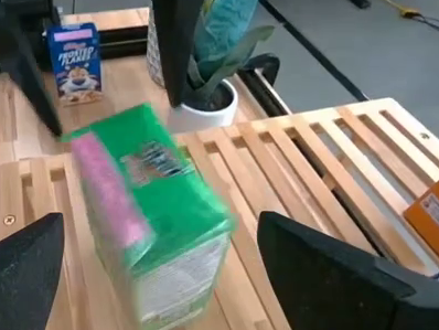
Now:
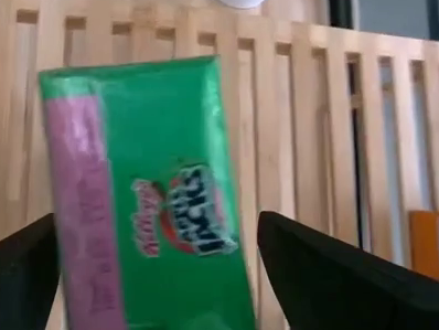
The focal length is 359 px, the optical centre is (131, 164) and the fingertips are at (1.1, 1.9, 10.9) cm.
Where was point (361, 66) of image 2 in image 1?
[300, 135]
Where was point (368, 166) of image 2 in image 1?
[348, 194]
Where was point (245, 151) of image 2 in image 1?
[239, 204]
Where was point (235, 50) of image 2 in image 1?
[206, 154]
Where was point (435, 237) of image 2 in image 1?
[430, 219]
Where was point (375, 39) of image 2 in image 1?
[300, 116]
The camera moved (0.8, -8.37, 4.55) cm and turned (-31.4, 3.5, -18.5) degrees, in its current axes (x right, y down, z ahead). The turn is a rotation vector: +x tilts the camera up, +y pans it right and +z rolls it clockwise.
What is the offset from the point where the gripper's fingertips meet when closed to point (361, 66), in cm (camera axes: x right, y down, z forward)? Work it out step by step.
In image 1: (300, 135)
Lens distortion: small
Corrected for the turn = (300, 135) rotated by (31.4, -3.5, 18.5) degrees = (335, -20)
Parallax in y = -20 - 66 = -86 px
Pixels from centre = -20 - 164 = -184 px
Depth = (focal length * move down - pixels from centre * move ahead) / parallax = (359 * (-8.37) - (-184) * 4.55) / (-86) = (-3004.83 - (-837.2)) / (-86) = -2167.63 / (-86) = 25.2 cm
Right of the camera ≈ 16.4 cm
Down from the camera ≈ -6.9 cm
Offset = (right, down, depth) - fingertips = (16.4, -6.9, 25.2) - (1.1, 1.9, 10.9) = (15.3, -8.8, 14.3) cm
Between the fingers? no
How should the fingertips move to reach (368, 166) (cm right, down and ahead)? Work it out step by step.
In image 1: (348, 194)
Lens distortion: small
Corrected for the turn = (348, 194) rotated by (31.4, -3.5, 18.5) degrees = (341, 61)
Parallax in y = 61 - 166 = -105 px
Pixels from centre = 61 - 164 = -103 px
Depth = (focal length * move down - pixels from centre * move ahead) / parallax = (359 * (-8.37) - (-103) * 4.55) / (-105) = (-3004.83 - (-468.65)) / (-105) = -2536.18 / (-105) = 24.2 cm
Right of the camera ≈ 16.2 cm
Down from the camera ≈ 0.1 cm
Offset = (right, down, depth) - fingertips = (16.2, 0.1, 24.2) - (1.1, 1.9, 10.9) = (15.1, -1.8, 13.3) cm
Between the fingers? no
